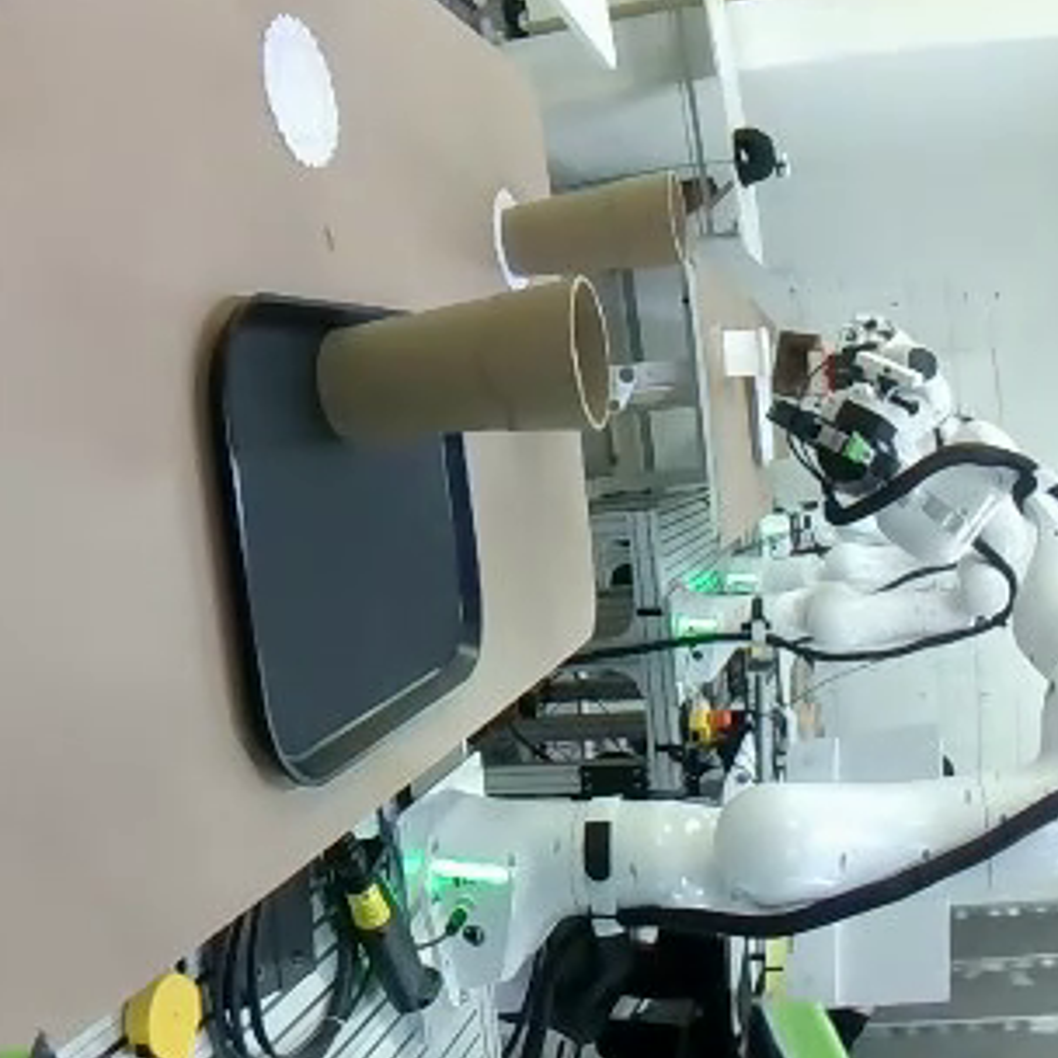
Is the tall tapered matte tan-brown cup at (520, 356) less than 15 cm in width? Reply YES or NO.
Answer: YES.
For moving the tall tapered matte tan-brown cup at (520, 356) to the black tray at (349, 548), state the direction in the image: up or down.
Answer: Down.
Given that the black tray at (349, 548) won't move, must the tall tapered matte tan-brown cup at (520, 356) go left or right to reach it?
Answer: Left.
